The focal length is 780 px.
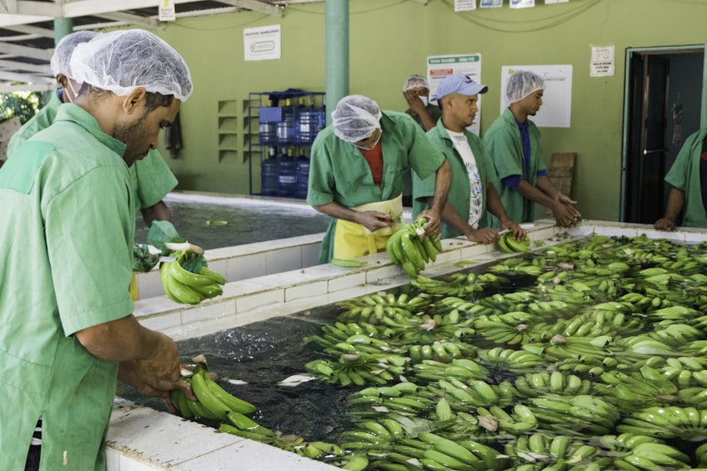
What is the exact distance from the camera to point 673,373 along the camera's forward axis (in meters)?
2.99

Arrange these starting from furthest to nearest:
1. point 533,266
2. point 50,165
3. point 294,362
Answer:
point 533,266 > point 294,362 > point 50,165

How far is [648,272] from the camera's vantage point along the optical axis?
187 inches

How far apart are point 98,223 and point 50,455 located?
23.9 inches

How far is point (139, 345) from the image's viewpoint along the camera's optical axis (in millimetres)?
1939

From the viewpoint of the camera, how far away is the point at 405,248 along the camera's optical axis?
4545 mm

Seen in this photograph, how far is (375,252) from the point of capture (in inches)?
202

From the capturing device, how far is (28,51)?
1707cm

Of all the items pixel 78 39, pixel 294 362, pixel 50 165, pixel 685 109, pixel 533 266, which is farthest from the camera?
pixel 685 109

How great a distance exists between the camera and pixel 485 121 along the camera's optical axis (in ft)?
36.0

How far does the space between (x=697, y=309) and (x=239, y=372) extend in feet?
7.77

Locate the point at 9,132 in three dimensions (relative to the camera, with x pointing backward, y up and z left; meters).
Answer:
(-16.06, 2.14, 7.11)

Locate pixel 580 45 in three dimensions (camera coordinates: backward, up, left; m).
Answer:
(-9.94, 2.41, -2.87)

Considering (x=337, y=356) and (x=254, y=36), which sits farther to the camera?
(x=254, y=36)

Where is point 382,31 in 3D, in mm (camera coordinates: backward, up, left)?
(-11707, 3053, -434)

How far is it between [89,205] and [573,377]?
6.24ft

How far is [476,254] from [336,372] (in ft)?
8.83

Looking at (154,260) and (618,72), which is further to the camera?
(618,72)

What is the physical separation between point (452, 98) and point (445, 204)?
868 mm

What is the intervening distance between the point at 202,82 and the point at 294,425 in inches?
493

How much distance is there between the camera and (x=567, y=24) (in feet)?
32.8

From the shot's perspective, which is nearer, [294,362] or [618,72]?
[294,362]

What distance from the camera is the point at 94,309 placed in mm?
1779
